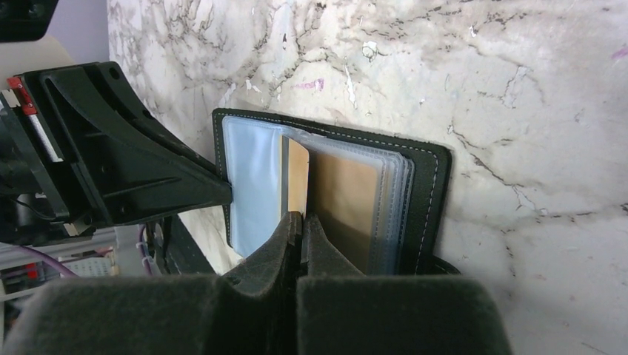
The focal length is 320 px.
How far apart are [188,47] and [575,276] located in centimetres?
29.9

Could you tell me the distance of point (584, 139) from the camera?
8.3 cm

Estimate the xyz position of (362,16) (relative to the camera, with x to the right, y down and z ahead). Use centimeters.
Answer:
(1.9, -6.8, 13.3)

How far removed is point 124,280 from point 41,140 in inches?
8.12

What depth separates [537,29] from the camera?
0.088m

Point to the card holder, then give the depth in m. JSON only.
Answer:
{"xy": [429, 207], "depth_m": 0.116}

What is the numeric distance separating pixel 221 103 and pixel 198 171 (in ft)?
0.204

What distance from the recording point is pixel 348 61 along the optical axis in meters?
0.142

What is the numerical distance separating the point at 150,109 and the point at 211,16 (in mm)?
200

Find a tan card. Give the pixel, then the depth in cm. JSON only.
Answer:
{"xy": [298, 177], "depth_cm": 16.2}

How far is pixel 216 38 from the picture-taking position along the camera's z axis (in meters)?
0.235

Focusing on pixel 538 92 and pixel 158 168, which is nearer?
pixel 538 92

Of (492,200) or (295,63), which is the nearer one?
(492,200)

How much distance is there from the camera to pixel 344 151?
14.1 centimetres

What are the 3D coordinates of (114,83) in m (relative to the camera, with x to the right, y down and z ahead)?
(-0.131, -0.062, 0.207)

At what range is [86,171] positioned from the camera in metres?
0.193

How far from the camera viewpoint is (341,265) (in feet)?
0.280

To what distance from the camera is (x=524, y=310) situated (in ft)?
0.324
